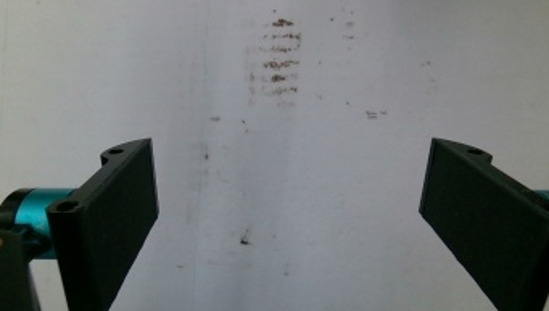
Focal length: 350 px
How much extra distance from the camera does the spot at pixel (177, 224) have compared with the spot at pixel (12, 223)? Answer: From the camera, the spot at pixel (177, 224) is more distant than the spot at pixel (12, 223) by 21.7 cm.
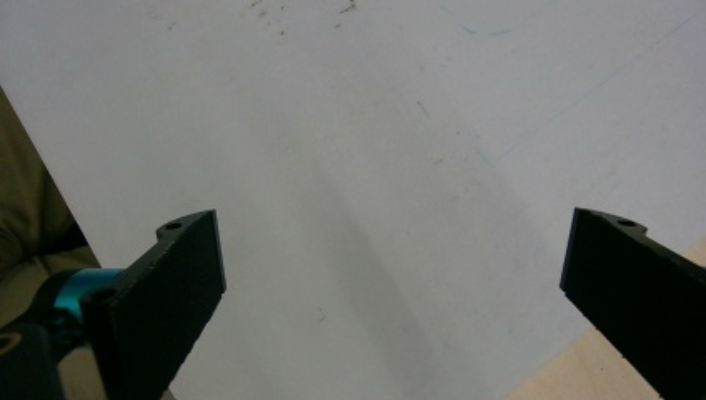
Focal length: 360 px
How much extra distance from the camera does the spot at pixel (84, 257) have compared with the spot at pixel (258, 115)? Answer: From the camera, the spot at pixel (84, 257) is more distant than the spot at pixel (258, 115) by 13.6 cm.
